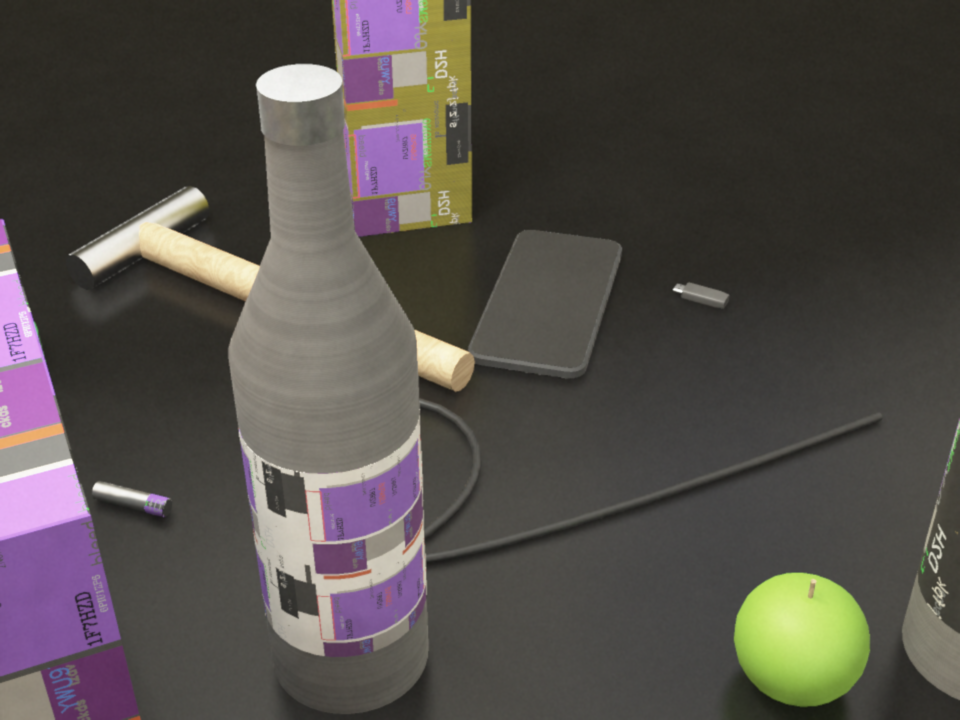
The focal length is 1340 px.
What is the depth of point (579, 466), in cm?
76.2
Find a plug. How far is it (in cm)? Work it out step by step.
Location: (702, 295)
Opposite edges: (674, 287), (727, 301)
Span in pixels = √((727 - 674)² + (301 - 287)²) = 55 px
True span ≈ 3.7 cm
Distance = focal length × true span / span in pixels = 1340 × 3.7 / 55 = 90.1 cm
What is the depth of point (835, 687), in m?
0.601
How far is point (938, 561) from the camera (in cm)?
60.9
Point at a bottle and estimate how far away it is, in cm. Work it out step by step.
Location: (329, 423)
Opposite edges: (234, 394), (418, 383)
Span in pixels = √((418 - 234)² + (394 - 383)²) = 184 px
True span ≈ 7.4 cm
Distance = focal length × true span / span in pixels = 1340 × 7.4 / 184 = 53.9 cm
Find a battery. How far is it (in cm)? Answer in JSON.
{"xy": [132, 499], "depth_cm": 72.8}
